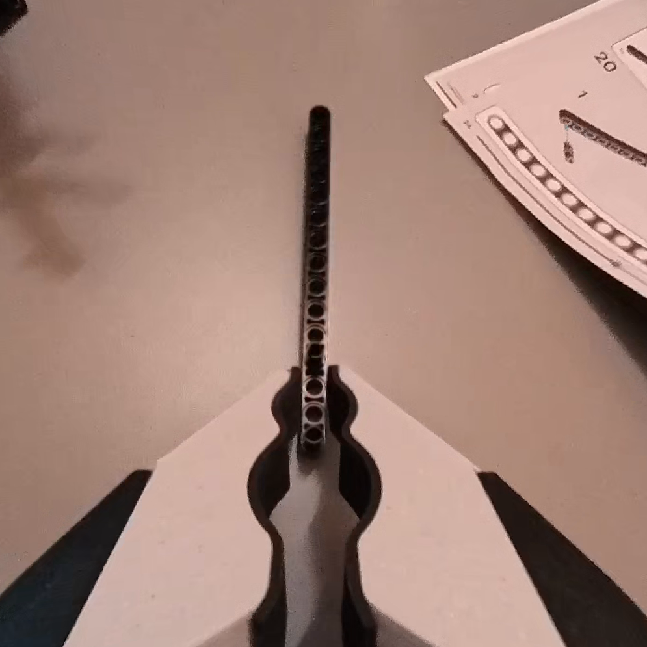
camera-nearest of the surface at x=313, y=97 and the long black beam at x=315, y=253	the long black beam at x=315, y=253
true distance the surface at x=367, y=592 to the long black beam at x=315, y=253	118 mm
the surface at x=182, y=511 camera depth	81 mm
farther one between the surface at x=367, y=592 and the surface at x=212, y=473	the surface at x=212, y=473
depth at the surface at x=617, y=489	159 mm
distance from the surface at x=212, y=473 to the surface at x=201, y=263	93 mm
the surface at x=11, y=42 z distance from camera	193 mm
